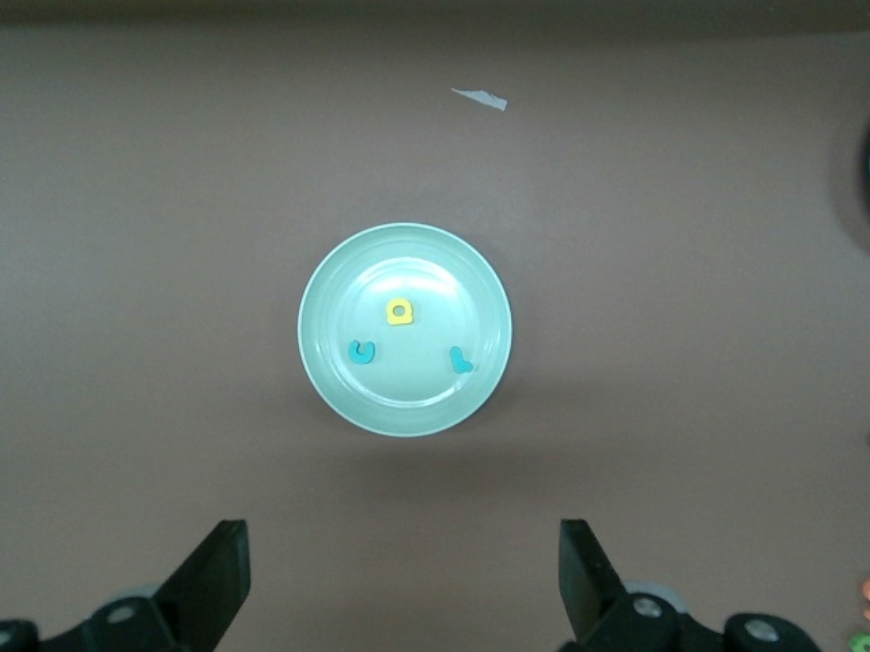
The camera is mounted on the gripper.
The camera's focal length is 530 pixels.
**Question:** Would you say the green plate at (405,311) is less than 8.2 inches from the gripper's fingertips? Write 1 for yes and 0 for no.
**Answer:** 0

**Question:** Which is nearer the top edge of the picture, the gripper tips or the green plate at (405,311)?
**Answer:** the green plate at (405,311)

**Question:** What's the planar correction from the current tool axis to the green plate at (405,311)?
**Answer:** left: 0.9 inches and up: 2.0 inches

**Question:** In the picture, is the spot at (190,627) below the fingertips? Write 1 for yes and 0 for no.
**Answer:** 1

